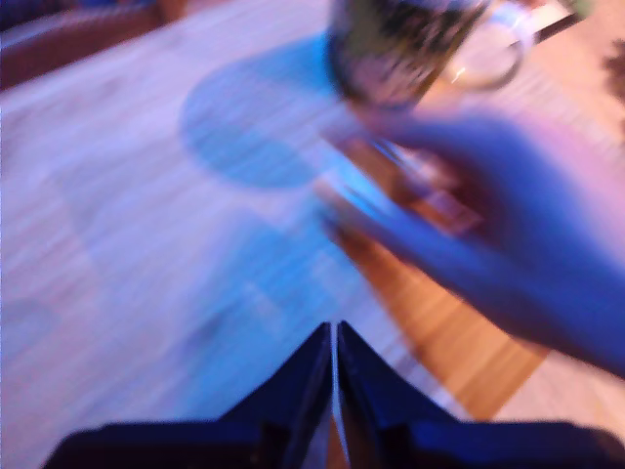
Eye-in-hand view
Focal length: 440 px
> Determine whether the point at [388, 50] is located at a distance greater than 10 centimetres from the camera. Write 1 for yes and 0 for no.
1
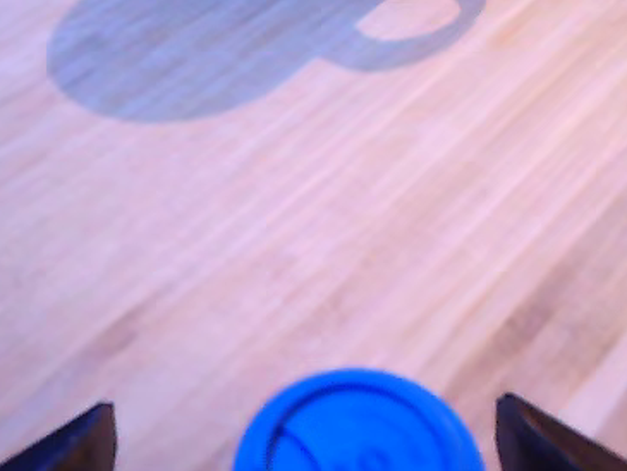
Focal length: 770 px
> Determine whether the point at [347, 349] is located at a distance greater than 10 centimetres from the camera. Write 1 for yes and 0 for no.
1
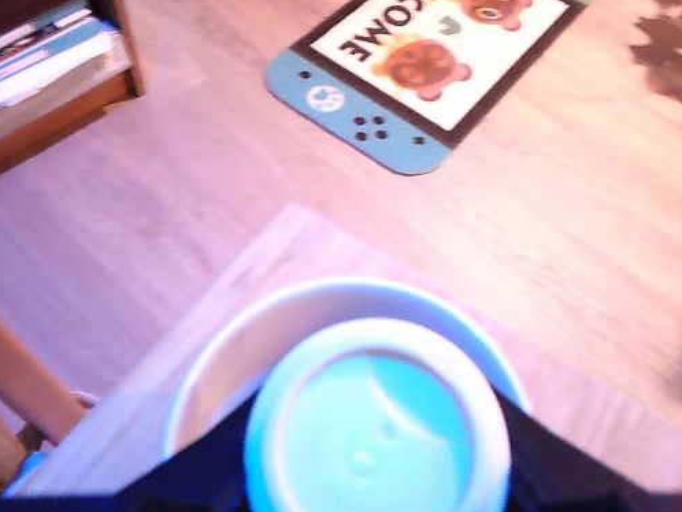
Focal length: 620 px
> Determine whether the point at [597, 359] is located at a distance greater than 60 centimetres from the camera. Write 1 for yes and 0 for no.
1
